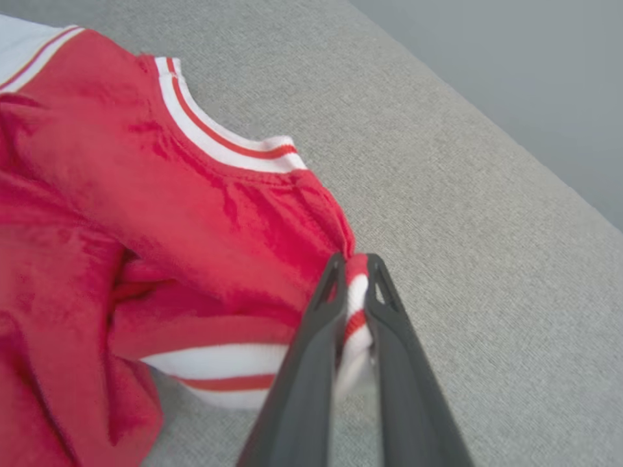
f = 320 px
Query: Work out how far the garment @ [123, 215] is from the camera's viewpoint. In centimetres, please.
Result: roughly 15.6 cm
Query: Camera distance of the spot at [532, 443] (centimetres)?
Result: roughly 18.4 cm
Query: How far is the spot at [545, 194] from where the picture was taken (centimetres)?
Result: roughly 26.0 cm
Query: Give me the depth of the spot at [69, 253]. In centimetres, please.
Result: roughly 15.8 cm
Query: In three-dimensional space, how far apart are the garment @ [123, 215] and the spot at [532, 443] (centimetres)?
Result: roughly 26.9 cm
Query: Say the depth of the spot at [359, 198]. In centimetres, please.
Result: roughly 22.0 cm
